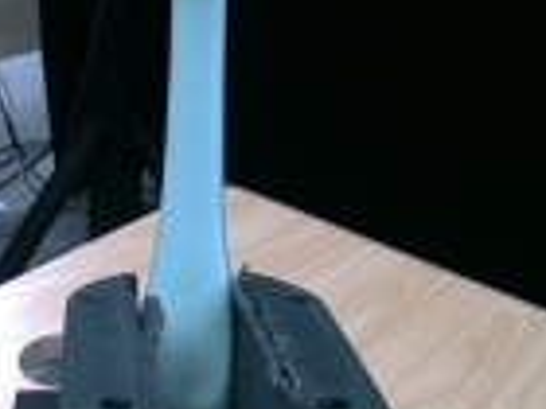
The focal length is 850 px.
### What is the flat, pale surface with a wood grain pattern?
A tabletop

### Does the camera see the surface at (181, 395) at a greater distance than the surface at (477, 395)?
Nope

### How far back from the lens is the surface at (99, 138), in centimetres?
148.8 cm

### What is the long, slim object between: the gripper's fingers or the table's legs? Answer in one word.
Fingers

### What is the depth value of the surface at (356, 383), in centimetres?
8.4 cm

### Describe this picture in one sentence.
A dark gripper holds a long, light blue object upright over a light wood-grain tabletop, with a black background and some cables on the left.

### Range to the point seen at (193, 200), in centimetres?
10.5 cm

